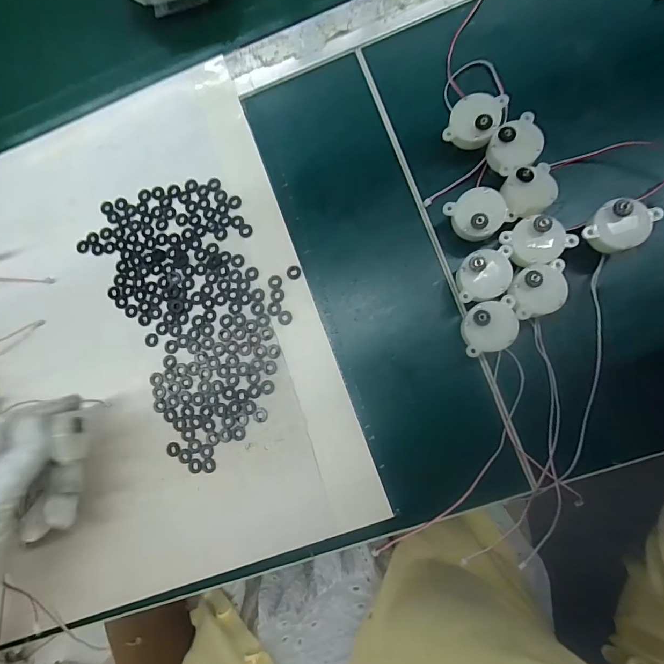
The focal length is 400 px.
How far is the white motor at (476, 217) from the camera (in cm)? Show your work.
Edge pixels: (453, 230), (504, 198)
Real size ~ 4.0 cm
Size in pixels = sqrt((504 - 453)**2 + (230 - 198)**2) = 60 px
Depth = focal length * real size / size in pixels = 400 * 4.0 / 60 = 26.7 cm
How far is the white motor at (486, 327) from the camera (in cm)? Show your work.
Edge pixels: (461, 335), (519, 321)
Real size ~ 3.9 cm
Size in pixels = sqrt((519 - 461)**2 + (335 - 321)**2) = 60 px
Depth = focal length * real size / size in pixels = 400 * 3.9 / 60 = 26.0 cm
